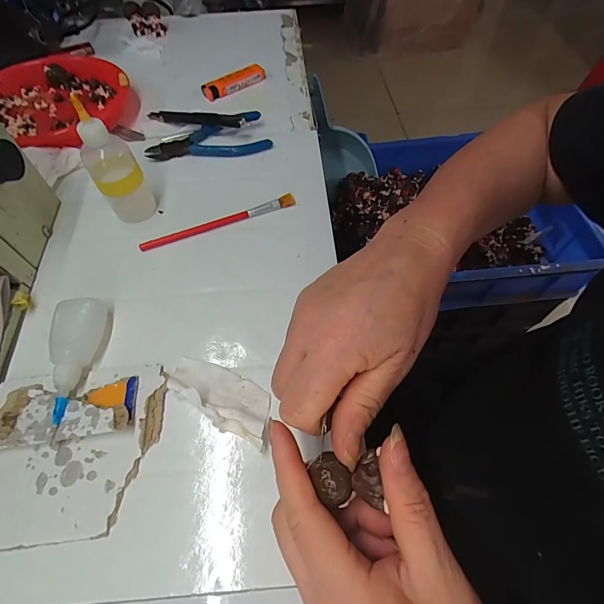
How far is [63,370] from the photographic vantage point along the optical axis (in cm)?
25.1

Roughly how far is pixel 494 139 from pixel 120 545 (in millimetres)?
363

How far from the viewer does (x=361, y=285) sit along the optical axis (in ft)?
0.657

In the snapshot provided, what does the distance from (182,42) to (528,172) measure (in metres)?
0.461

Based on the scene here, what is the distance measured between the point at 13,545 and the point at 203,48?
1.764 ft

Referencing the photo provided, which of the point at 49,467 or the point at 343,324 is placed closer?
the point at 343,324

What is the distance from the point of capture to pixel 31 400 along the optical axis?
25.3cm

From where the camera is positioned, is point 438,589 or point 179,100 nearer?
point 438,589

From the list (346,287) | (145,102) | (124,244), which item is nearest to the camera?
(346,287)

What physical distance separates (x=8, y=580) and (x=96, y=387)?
0.112 m

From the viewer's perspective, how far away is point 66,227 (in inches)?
13.25

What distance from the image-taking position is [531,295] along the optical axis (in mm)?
731

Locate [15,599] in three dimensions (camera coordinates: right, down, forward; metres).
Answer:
(-0.159, 0.165, 0.205)

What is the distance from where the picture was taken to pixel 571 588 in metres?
0.197

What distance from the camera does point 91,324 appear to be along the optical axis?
27.2 centimetres

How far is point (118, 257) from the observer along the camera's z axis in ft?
1.045

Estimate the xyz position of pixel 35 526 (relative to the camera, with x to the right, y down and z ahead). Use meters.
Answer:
(-0.159, 0.134, 0.220)

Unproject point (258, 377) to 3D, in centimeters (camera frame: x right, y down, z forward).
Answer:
(-3.2, 5.5, 26.6)

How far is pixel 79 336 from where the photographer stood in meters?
0.265

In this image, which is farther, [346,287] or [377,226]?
[377,226]

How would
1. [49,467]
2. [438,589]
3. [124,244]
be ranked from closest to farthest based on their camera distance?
[438,589]
[49,467]
[124,244]

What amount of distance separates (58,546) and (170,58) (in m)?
0.530

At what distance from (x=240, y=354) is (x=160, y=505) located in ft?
0.351
